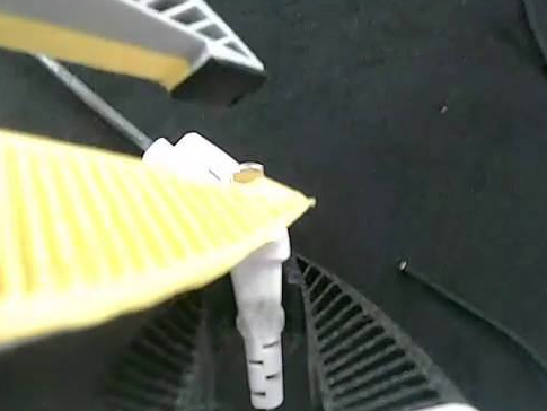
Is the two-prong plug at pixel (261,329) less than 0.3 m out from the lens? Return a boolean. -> true
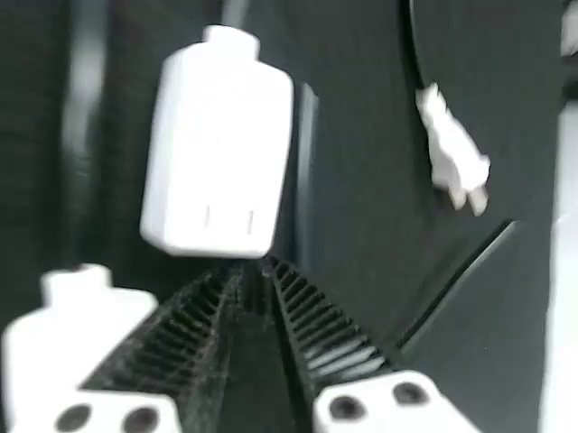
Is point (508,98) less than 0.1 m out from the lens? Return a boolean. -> false
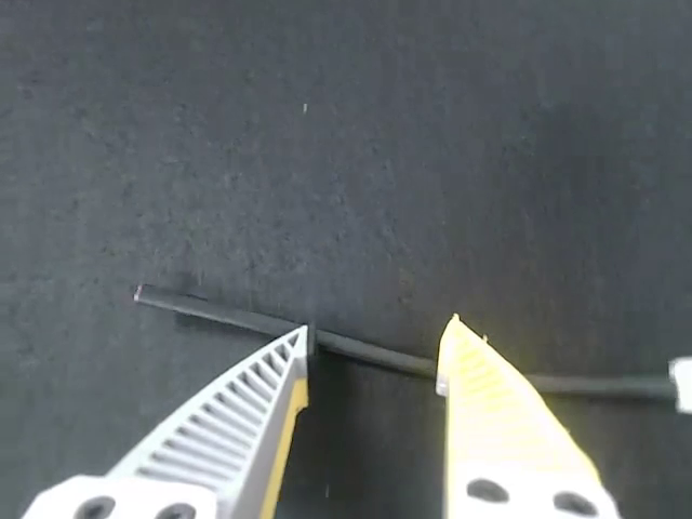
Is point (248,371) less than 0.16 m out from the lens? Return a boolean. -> true
